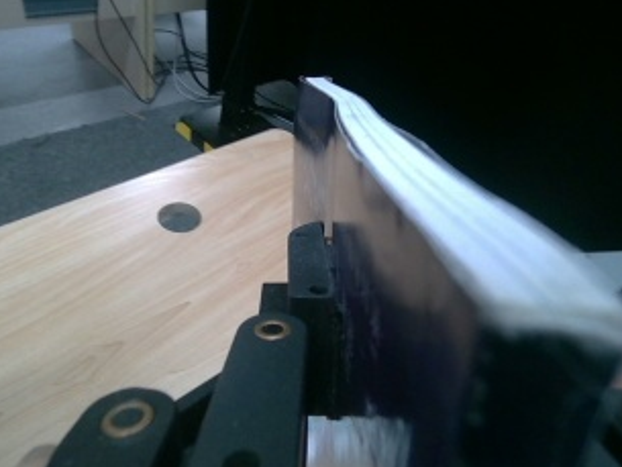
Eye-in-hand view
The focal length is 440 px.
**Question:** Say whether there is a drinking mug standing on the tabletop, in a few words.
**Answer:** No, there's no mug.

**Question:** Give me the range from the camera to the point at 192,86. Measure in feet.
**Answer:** About 6.3 feet

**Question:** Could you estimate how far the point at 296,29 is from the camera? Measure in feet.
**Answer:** About 5.1 feet

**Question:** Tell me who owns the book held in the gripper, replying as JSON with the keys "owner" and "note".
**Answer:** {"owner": null, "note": "The photo doesn't show who owns the book."}

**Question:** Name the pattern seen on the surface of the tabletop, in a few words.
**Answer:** Light wood grain

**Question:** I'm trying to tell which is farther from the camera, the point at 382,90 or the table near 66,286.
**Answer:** The point at 382,90

